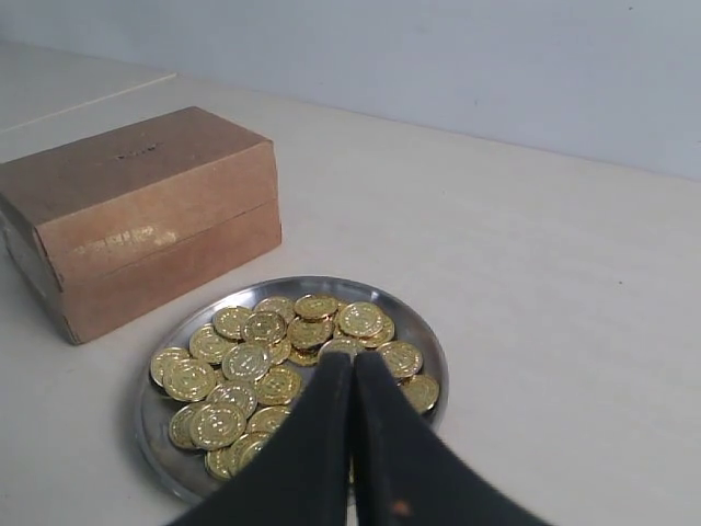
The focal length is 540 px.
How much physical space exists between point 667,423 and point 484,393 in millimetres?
105

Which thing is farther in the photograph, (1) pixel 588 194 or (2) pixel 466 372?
(1) pixel 588 194

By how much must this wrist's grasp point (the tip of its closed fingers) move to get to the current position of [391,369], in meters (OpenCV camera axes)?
(0.026, 0.049, 0.232)

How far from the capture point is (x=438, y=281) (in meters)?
0.440

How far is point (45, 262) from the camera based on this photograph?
1.196 ft

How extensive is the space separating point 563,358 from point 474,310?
71mm

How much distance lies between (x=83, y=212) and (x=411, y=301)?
0.798ft

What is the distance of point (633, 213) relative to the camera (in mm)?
504

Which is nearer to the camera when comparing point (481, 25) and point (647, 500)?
point (647, 500)

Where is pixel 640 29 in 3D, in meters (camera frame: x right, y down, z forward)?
(0.270, -0.199, 0.506)

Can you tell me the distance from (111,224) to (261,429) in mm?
179

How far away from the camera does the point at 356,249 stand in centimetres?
48.5

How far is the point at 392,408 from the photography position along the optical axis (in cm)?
9.1

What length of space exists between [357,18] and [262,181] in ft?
1.059

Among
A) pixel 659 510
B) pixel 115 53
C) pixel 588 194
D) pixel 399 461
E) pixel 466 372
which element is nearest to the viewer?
pixel 399 461

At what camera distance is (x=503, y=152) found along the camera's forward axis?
0.621 meters

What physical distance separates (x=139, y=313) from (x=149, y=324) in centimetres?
1.4

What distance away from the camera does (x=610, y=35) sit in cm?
52.3

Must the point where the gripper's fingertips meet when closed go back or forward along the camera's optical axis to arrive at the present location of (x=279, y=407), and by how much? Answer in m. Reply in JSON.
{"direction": "forward", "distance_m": 0.222}

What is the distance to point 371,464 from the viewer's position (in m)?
0.076

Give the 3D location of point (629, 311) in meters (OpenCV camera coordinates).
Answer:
(0.206, 0.050, 0.400)

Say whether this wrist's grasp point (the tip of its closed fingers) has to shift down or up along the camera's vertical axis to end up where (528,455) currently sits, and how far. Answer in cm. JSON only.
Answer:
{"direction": "down", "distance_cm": 8.7}

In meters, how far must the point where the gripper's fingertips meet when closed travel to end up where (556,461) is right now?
0.236

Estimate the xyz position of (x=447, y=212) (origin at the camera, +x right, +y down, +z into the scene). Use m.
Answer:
(0.096, -0.030, 0.526)

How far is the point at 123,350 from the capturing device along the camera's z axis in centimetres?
40.1

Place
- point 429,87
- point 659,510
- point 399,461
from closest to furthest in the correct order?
1. point 399,461
2. point 659,510
3. point 429,87
